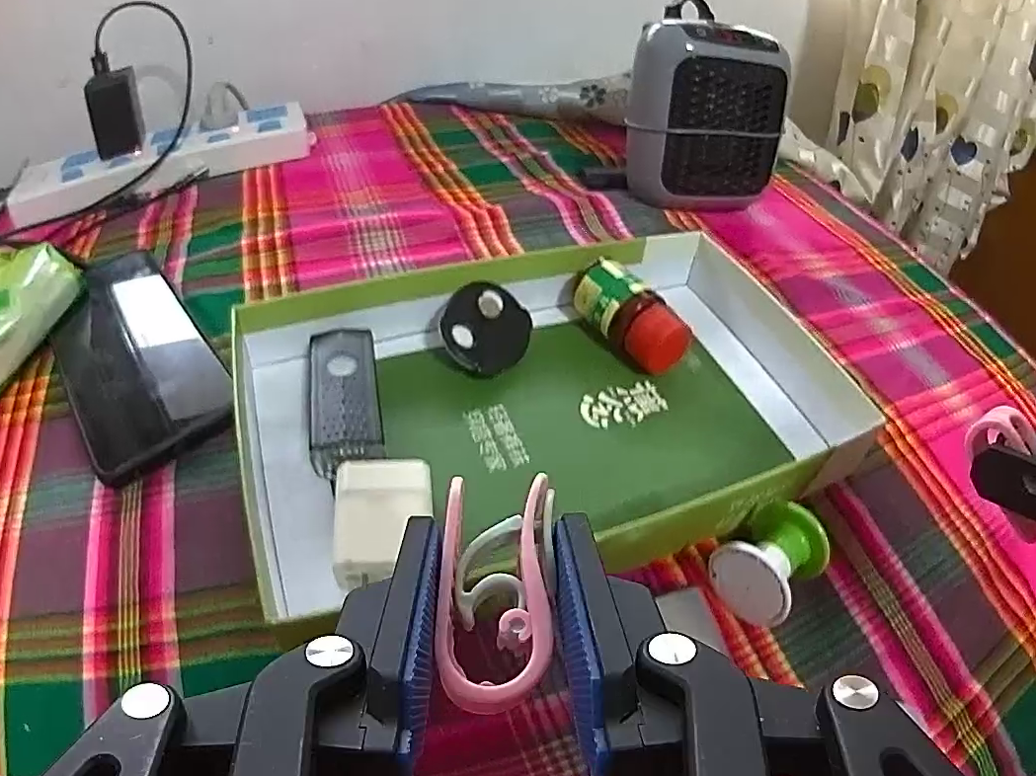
Along the viewing direction, how far away is the black disc at pixel x=484, y=331, in inches?
10.3 in

Along the viewing direction, how far away is the green-rimmed box at pixel x=786, y=375, in inches?
10.4 in

Along the viewing direction, how far away is the pink clip at pixel x=518, y=625, in inches?
4.2 in

